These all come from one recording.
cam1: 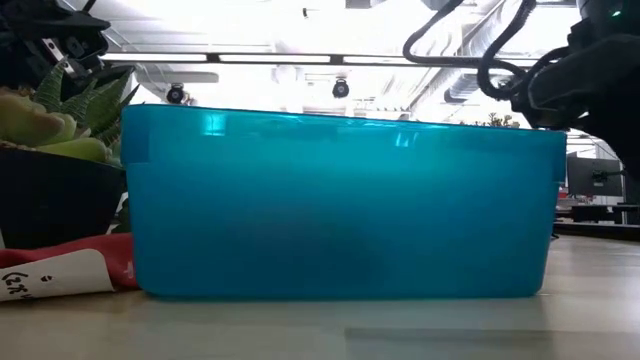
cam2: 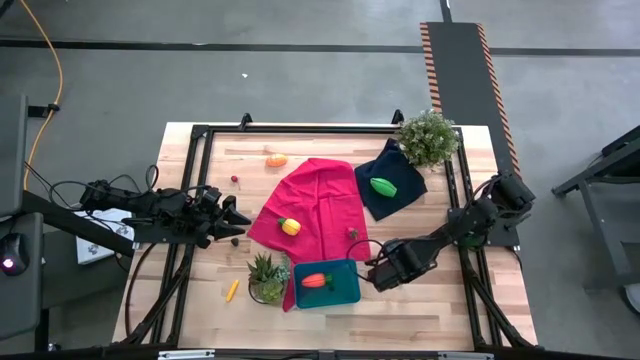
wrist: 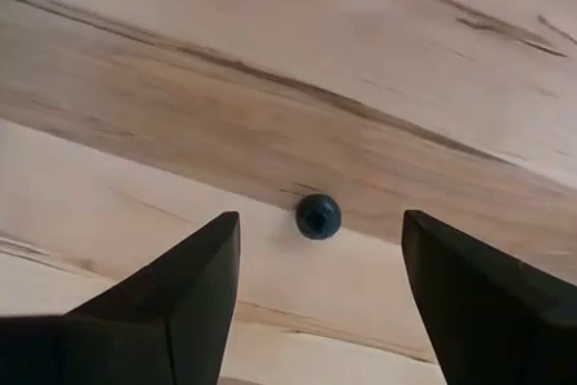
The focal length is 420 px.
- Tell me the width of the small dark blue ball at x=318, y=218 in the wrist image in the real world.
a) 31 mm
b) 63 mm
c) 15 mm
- c)
